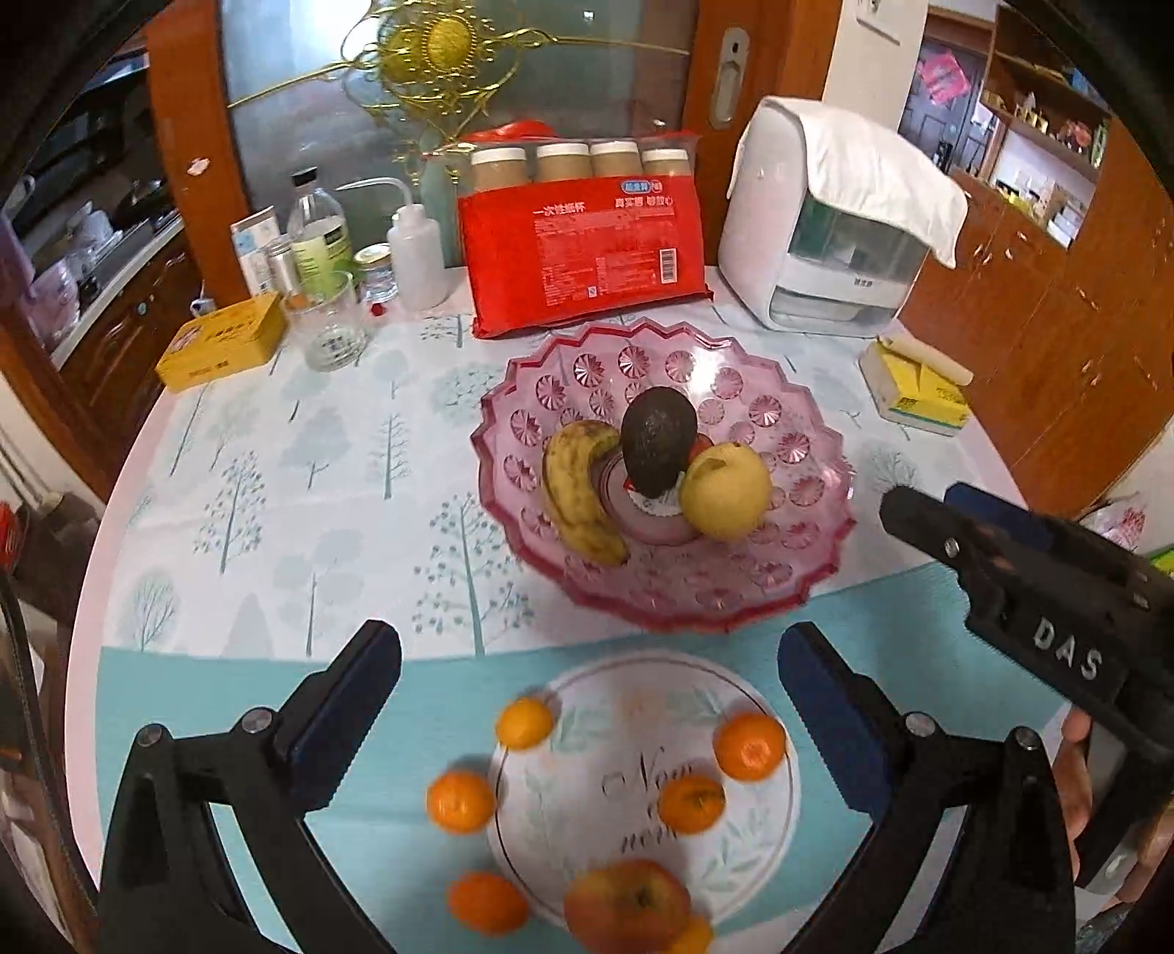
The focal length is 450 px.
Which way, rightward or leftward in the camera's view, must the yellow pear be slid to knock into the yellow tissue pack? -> rightward
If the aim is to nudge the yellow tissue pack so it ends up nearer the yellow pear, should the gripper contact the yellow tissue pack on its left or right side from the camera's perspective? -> right
